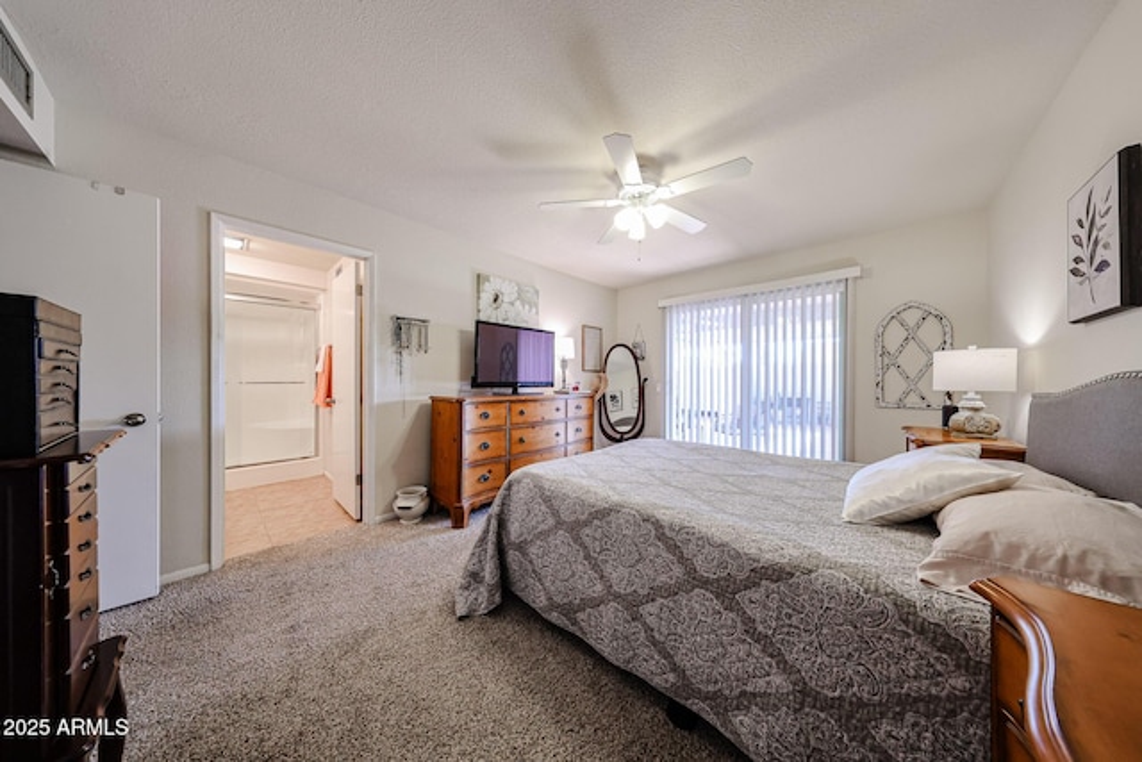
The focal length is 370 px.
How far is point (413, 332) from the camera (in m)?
3.080
